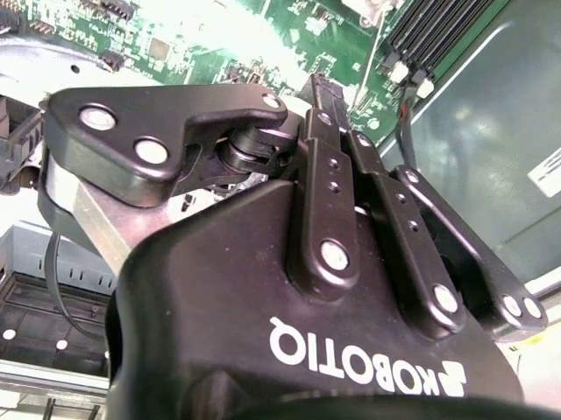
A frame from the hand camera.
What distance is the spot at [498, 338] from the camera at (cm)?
8.1 cm
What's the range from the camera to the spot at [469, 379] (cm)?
6.5 cm
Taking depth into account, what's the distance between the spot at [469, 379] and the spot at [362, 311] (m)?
0.024 m
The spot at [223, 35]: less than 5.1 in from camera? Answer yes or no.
no
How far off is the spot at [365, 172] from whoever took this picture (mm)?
100 mm
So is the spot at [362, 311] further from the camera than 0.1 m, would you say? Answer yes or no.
no
